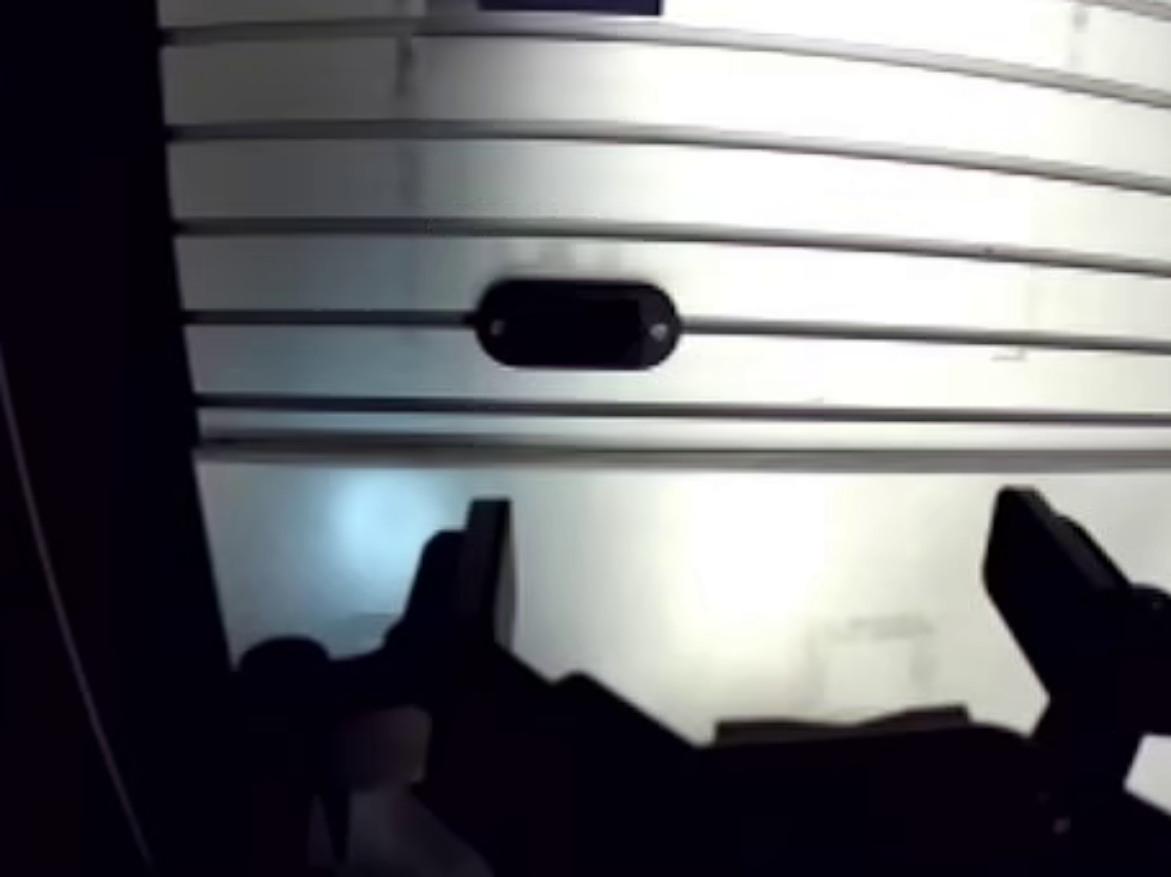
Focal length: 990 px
**Question:** what length is the black oval holder
[inches] Answer in JSON.
**Answer:** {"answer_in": 4.3}

**Question:** Can I get the width of the black oval holder? [inches] Answer in JSON.
**Answer:** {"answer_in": 1.8}

**Question:** Judging from the image, how far is the black oval holder seen at (577, 322) from the table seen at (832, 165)? [inches] Answer in JSON.
**Answer:** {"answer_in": 6.0}

